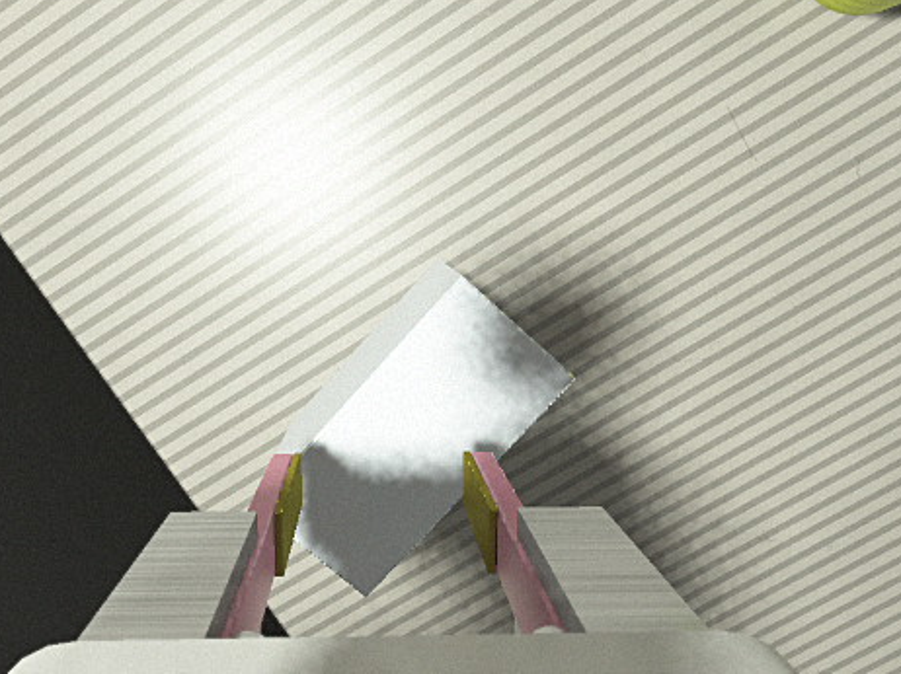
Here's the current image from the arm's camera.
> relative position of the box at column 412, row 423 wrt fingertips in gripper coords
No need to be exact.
Head 9 mm to the right, 8 mm up and 21 mm forward.
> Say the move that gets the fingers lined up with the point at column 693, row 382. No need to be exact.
Move the gripper 135 mm to the right and 2 mm up.
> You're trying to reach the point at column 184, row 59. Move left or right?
Left, no doubt.
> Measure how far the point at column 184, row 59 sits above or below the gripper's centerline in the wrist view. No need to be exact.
Shift 133 mm up to line up.
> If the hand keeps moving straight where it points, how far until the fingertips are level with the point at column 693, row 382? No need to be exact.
About 101 mm, forward only.
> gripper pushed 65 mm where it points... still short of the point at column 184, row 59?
Yes.
